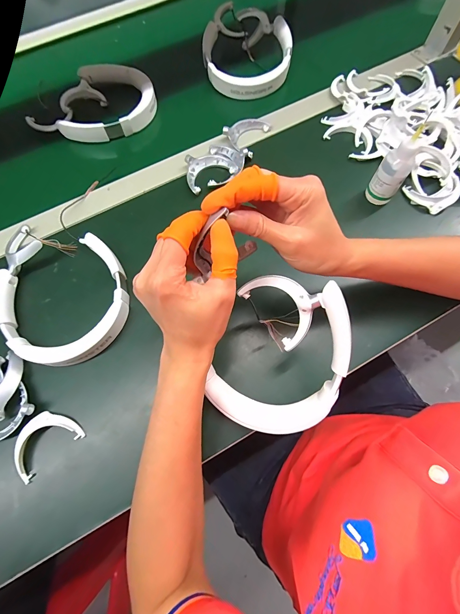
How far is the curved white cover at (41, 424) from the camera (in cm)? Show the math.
Edges: (17, 472), (76, 422)
Actual size ≈ 8.1 cm
Size in pixels = √((76 − 17)² + (472 − 422)²) = 77 px
Focal length ≈ 280 px
Distance from the camera = focal length × actual size / size in pixels = 280 × 8.1 / 77 = 29.5 cm
